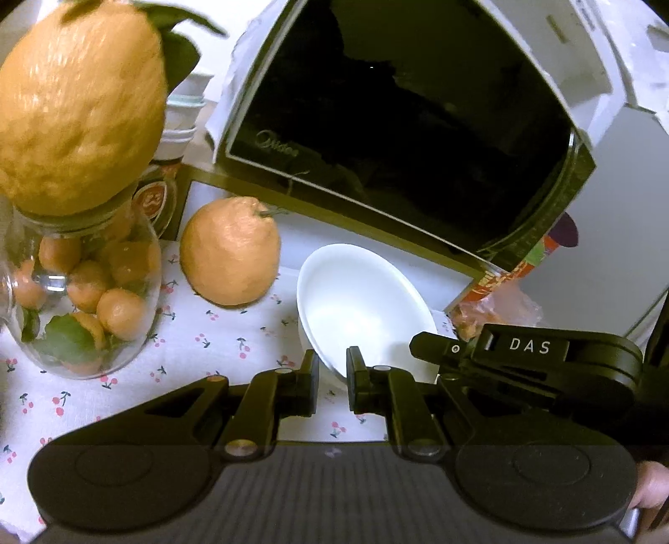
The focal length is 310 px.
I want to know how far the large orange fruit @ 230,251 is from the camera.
Approximately 0.233 m

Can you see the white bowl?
Yes

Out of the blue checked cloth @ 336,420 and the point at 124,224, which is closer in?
No blue checked cloth visible

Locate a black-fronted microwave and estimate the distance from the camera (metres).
402,109, 0.229 m

